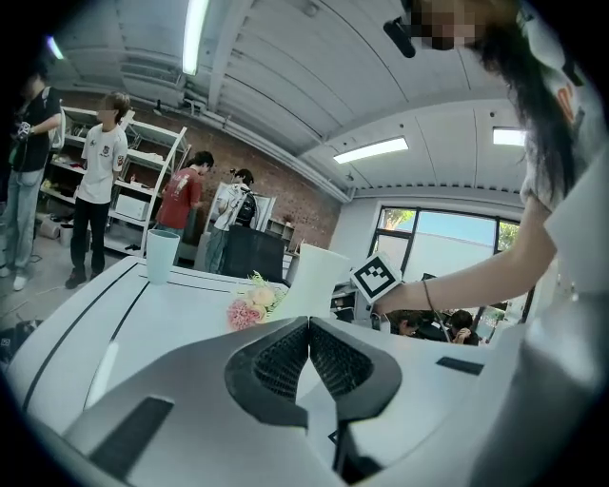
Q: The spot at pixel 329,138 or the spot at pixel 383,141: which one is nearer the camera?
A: The spot at pixel 383,141.
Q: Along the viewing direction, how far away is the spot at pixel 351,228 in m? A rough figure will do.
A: 3.6 m.
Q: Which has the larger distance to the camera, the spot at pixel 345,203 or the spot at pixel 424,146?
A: The spot at pixel 345,203.
